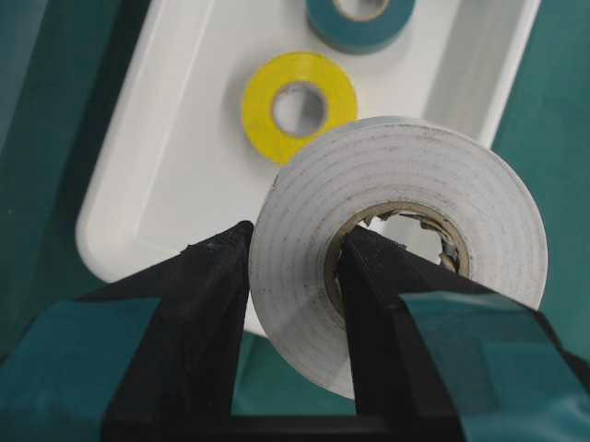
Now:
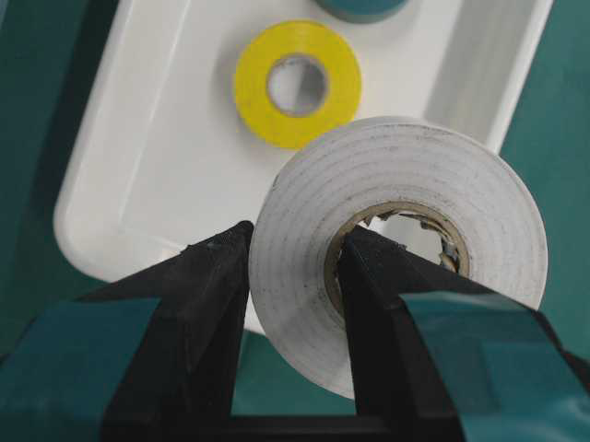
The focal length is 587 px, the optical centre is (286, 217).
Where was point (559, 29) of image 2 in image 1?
[537, 59]
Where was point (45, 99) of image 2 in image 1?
[69, 122]
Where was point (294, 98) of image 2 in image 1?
[296, 121]
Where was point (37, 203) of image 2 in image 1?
[59, 217]
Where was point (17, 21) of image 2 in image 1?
[45, 51]
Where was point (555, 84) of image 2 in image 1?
[535, 109]
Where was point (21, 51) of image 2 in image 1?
[49, 78]
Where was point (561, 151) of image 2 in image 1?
[542, 170]
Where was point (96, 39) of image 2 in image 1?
[117, 67]
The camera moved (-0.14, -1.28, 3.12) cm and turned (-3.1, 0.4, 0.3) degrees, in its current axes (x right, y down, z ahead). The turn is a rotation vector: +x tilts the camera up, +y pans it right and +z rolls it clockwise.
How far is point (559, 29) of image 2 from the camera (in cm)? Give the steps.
In image 1: (537, 59)
Lens distortion: small
Without the rotation = (537, 59) rotated by (3.1, -0.4, -0.3) degrees = (535, 24)
Parallax in x = 535 − 559 = -24 px
Pixels from centre = 535 − 286 = 249 px
Depth = (focal length × move right − pixels from centre × move ahead) ÷ parallax = (587 × (-0.14) − 249 × 3.12) ÷ (-24) = (-82.18 − 776.88) ÷ (-24) = -859.06 ÷ (-24) = 35.8 cm
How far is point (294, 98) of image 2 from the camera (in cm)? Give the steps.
In image 1: (296, 121)
Lens distortion: small
Without the rotation = (296, 121) rotated by (3.1, -0.4, -0.3) degrees = (291, 88)
Parallax in y = 88 − 98 = -10 px
Pixels from centre = 88 − 217 = -129 px
Depth = (focal length × move down − pixels from centre × move ahead) ÷ parallax = (587 × (-1.28) − (-129) × 3.12) ÷ (-10) = (-751.36 − (-402.48)) ÷ (-10) = -348.88 ÷ (-10) = 34.9 cm
